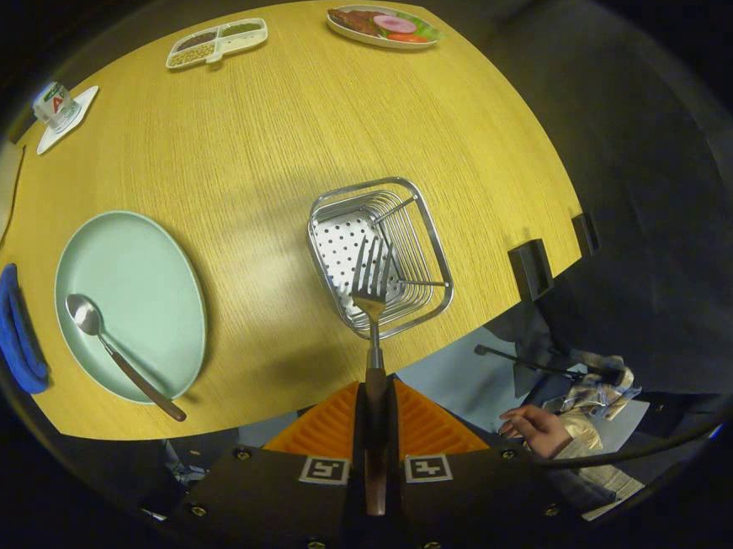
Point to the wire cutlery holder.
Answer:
(423, 217)

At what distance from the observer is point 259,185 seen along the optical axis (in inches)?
9.45

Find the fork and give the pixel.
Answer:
(370, 288)

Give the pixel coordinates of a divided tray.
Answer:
(216, 42)

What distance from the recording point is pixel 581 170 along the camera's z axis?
0.371 meters

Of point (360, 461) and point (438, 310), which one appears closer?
point (360, 461)

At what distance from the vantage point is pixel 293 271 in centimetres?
24.5

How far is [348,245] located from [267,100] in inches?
9.21

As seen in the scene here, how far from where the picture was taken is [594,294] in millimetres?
620

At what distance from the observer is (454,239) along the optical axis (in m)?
0.293

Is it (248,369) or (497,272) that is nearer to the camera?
(248,369)

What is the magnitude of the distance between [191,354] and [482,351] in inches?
48.96

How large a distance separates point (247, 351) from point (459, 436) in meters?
0.208

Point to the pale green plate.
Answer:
(146, 276)

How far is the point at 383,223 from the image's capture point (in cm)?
25.4

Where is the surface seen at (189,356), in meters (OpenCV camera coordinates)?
(-0.162, 0.086, 0.197)

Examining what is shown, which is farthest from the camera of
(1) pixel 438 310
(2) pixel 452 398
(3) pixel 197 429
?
(2) pixel 452 398

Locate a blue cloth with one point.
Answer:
(15, 329)

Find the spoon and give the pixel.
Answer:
(116, 353)

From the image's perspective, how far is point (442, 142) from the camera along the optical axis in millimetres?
301

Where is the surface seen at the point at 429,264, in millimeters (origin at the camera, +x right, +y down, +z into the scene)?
(64, -12, 271)

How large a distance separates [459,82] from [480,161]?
202mm

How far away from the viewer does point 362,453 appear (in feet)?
0.248
